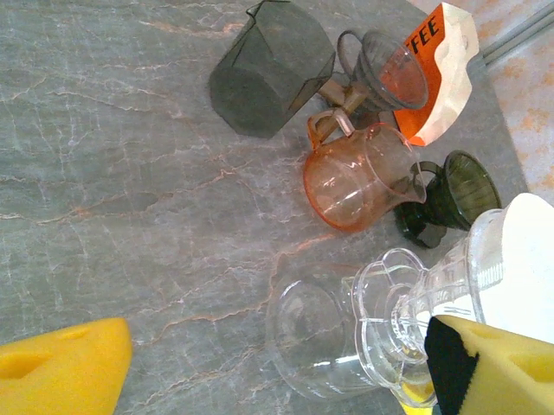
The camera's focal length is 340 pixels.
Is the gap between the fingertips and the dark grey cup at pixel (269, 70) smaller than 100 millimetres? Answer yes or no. no
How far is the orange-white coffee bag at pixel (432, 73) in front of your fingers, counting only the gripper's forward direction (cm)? ~40 centimetres
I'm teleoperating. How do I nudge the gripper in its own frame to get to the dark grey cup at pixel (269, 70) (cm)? left: 1 centimetre, then up: 5 centimetres, then forward: 23 centimetres
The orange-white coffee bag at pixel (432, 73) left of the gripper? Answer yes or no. no
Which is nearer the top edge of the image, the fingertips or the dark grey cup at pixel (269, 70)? the dark grey cup at pixel (269, 70)
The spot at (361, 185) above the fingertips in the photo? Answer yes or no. yes
